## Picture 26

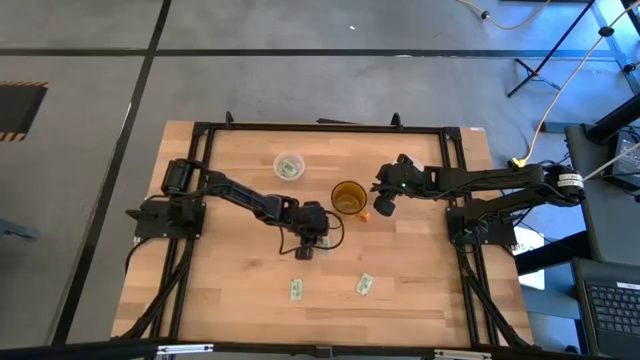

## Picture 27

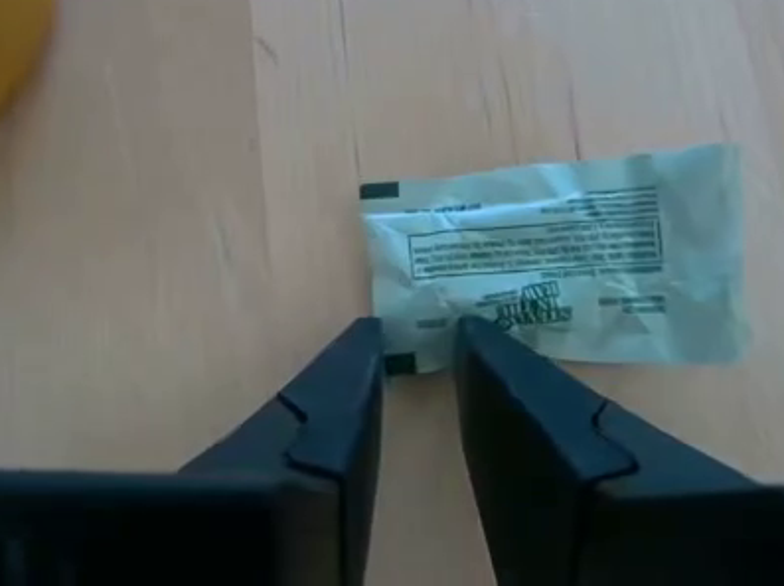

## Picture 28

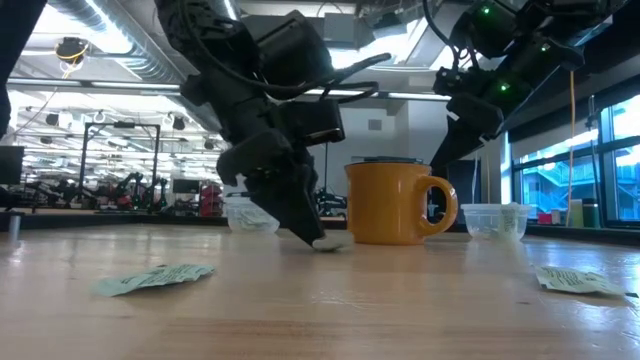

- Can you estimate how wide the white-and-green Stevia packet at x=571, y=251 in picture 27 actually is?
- Looks like 32 mm.
